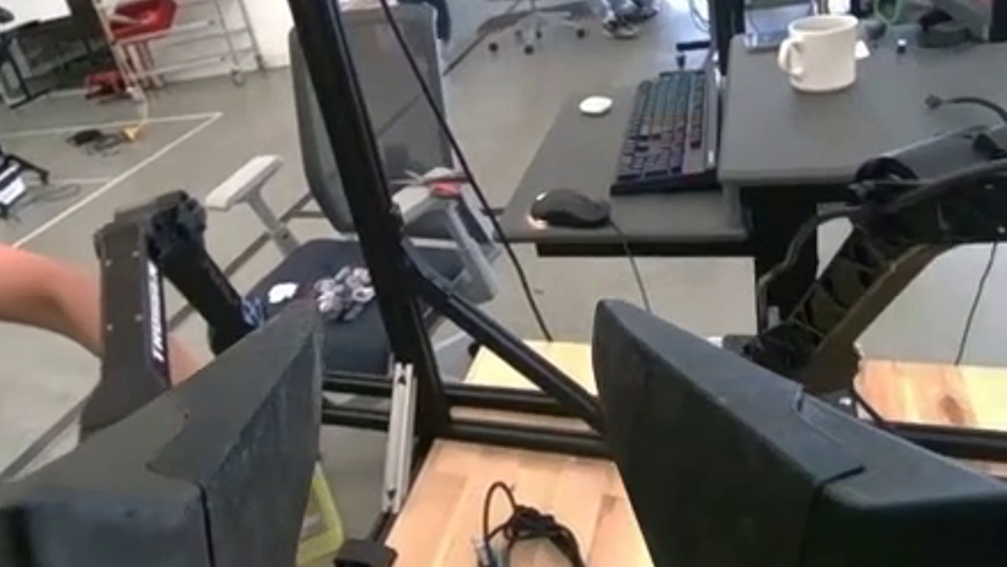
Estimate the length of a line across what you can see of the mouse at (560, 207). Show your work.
Real size ≈ 11.2 cm
Endpoints: (533, 205), (608, 212)
Size in pixels = √((608 - 533)² + (212 - 205)²) = 75 px
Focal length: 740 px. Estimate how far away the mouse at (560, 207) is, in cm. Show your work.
Distance = focal length · real size / size in pixels = 740 · 11.2 / 75 = 110.5 cm
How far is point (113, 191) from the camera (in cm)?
447.1
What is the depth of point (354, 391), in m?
0.942
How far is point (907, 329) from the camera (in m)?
1.897
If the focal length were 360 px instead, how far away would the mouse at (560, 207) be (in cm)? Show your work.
Distance = focal length · real size / size in pixels = 360 · 11.2 / 75 = 53.8 cm
